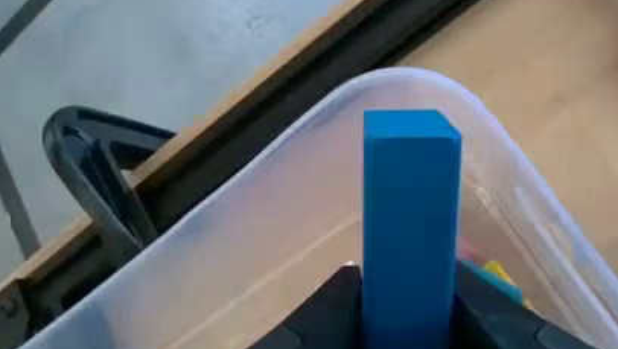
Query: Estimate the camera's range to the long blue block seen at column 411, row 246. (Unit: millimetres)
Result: About 75 millimetres
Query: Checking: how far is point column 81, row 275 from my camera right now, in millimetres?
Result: About 227 millimetres
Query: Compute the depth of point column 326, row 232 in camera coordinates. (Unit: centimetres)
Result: About 19.9 centimetres
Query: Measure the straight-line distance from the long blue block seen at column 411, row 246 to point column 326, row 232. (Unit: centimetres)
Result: About 12.5 centimetres
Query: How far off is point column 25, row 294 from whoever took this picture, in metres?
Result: About 0.234 metres
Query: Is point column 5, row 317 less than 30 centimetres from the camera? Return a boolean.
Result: True
